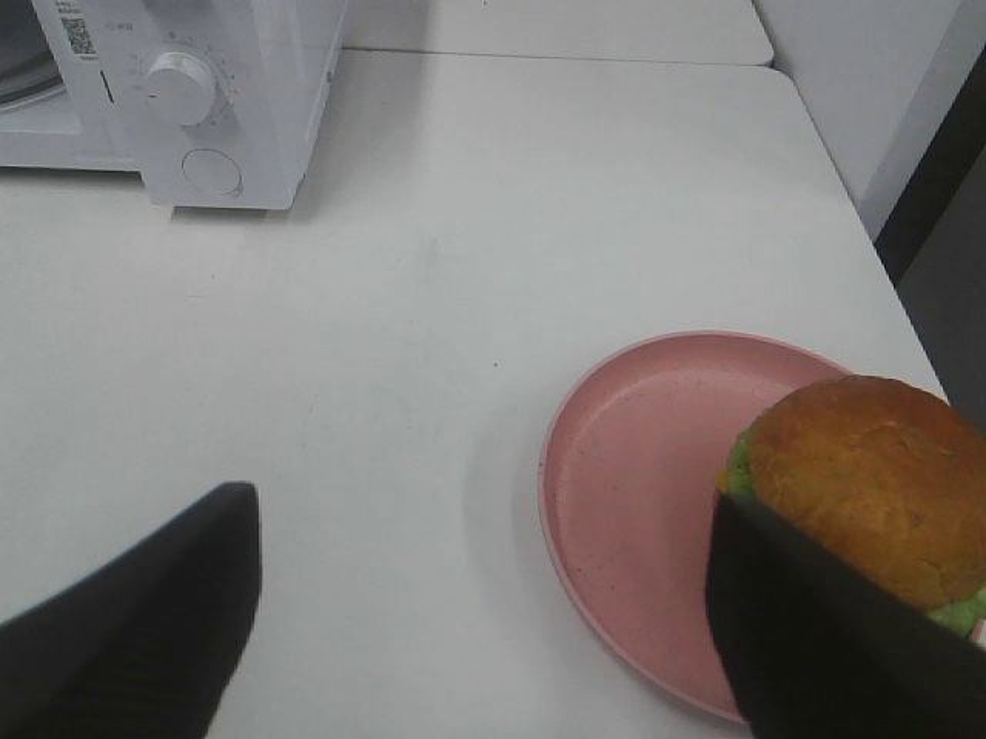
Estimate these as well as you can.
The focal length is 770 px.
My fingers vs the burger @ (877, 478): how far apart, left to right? right 0.151 metres
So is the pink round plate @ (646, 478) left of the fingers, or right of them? right
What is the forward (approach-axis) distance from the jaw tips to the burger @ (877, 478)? 0.156 metres
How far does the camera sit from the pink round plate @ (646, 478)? 0.401 metres
